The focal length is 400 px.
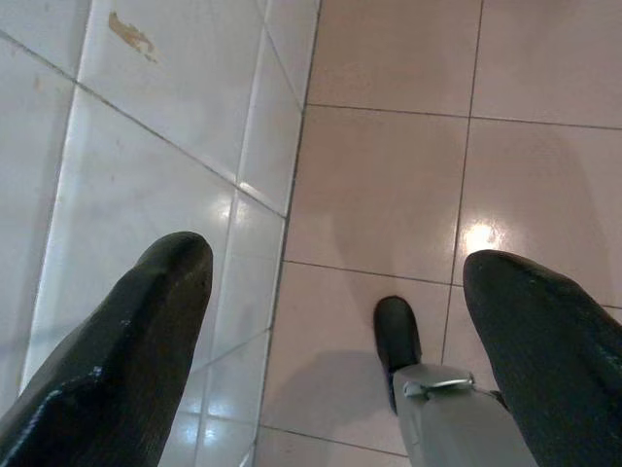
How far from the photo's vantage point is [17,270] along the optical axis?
0.203 metres

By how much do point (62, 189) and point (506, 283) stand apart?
233mm

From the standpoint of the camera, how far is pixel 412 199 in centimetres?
67.2

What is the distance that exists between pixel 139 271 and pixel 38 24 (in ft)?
0.639

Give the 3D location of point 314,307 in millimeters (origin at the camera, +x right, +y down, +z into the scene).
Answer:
(-3, 130, 698)

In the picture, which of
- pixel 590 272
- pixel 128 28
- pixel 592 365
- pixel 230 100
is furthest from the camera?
pixel 590 272

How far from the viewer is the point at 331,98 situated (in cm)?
69.6

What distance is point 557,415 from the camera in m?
0.069

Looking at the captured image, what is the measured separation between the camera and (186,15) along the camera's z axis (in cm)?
31.7

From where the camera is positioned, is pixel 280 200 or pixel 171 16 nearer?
pixel 171 16

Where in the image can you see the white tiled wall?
[147, 175]

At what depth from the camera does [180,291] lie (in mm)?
79

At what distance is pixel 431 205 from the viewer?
0.668 metres

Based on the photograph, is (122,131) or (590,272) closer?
(122,131)

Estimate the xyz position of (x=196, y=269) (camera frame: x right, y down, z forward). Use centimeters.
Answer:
(-2.7, 0.8, 9.0)

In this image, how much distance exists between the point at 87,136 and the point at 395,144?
1.744ft

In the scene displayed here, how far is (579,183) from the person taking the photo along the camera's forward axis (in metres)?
0.638

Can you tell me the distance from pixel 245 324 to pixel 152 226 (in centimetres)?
30.2
